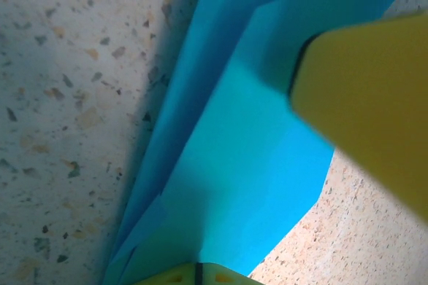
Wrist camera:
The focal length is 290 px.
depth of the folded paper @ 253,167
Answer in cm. 9.3
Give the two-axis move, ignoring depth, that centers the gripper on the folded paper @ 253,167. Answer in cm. 1.8 right, then 3.2 up
